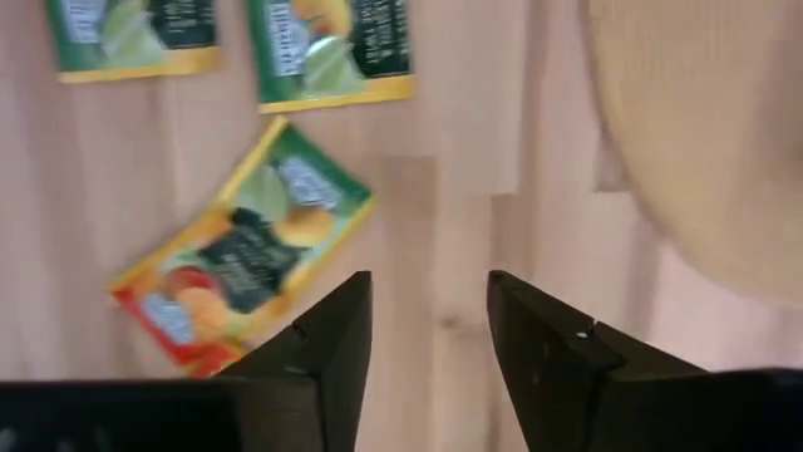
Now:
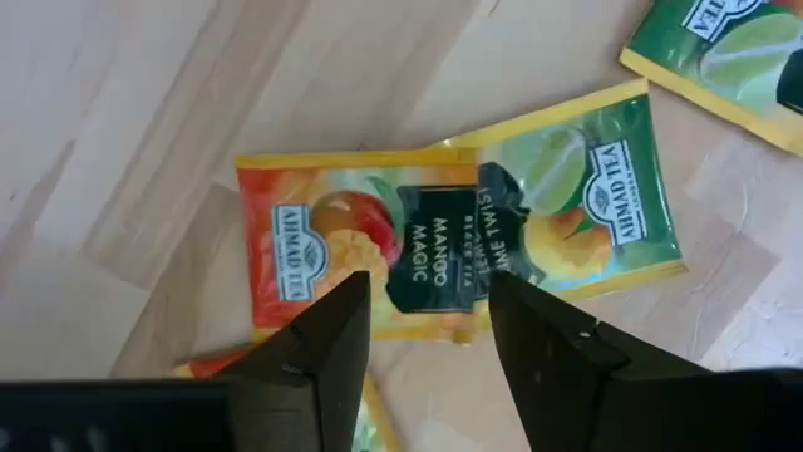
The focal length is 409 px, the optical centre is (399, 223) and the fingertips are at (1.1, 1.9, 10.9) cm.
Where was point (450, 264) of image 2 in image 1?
[252, 274]
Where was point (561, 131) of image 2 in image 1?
[258, 169]
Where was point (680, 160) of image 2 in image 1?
[338, 140]
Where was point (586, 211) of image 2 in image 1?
[299, 203]
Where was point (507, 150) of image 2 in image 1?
[238, 195]
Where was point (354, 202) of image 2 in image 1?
[179, 274]
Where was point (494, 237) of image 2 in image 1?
[265, 246]
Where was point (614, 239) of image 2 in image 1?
[325, 207]
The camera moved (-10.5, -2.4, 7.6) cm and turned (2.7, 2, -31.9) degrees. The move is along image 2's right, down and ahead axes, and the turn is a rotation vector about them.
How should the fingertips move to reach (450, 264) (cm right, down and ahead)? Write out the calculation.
In image 1: (252, 274)
Lens distortion: small
Corrected for the turn = (252, 274) rotated by (-2.7, -2, 31.9) degrees = (226, 203)
Shift in x = 226 - 450 = -224 px
Pixels from centre = 226 - 399 = -173 px
Depth = (focal length × move right - pixels from centre × move ahead) / shift = (409 × (-10.5) - (-173) × 7.6) / (-224) = (-4294.5 - (-1314.8)) / (-224) = -2979.7 / (-224) = 13.3 cm
Right of the camera = (x - centre x) × depth / focal length = (450 - 399) × 13.3 / 409 = 1.7 cm
Down from the camera = (y - centre y) × depth / focal length = (264 - 223) × 13.3 / 409 = 1.3 cm
Offset = (right, down, depth) - fingertips = (1.7, 1.3, 13.3) - (1.1, 1.9, 10.9) = (0.6, -0.6, 2.4) cm
Between the fingers? no
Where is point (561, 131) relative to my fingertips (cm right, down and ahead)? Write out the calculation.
In image 1: (258, 169)
Lens distortion: small
Corrected for the turn = (258, 169) rotated by (-2.7, -2, 31.9) degrees = (289, 117)
Shift in x = 289 - 561 = -272 px
Pixels from centre = 289 - 399 = -110 px
Depth = (focal length × move right - pixels from centre × move ahead) / shift = (409 × (-10.5) - (-110) × 7.6) / (-272) = (-4294.5 - (-836)) / (-272) = -3458.5 / (-272) = 12.7 cm
Right of the camera = (x - centre x) × depth / focal length = (561 - 399) × 12.7 / 409 = 5.0 cm
Down from the camera = (y - centre y) × depth / focal length = (131 - 223) × 12.7 / 409 = -2.9 cm
Offset = (right, down, depth) - fingertips = (5.0, -2.9, 12.7) - (1.1, 1.9, 10.9) = (3.9, -4.8, 1.8) cm
Between the fingers? no
